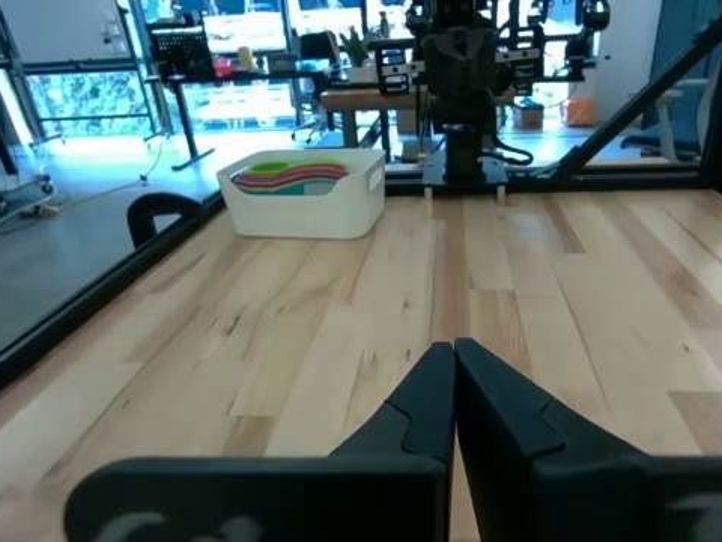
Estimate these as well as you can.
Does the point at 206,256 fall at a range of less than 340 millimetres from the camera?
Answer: No.
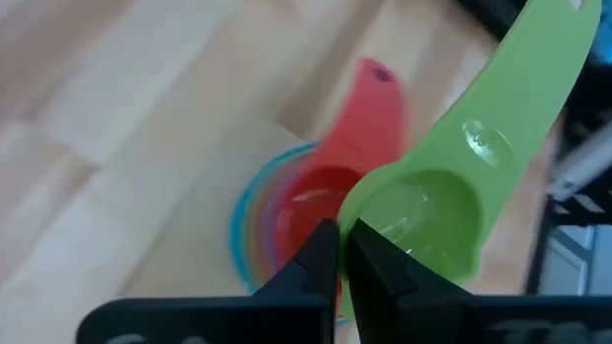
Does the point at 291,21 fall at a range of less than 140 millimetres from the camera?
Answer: No.
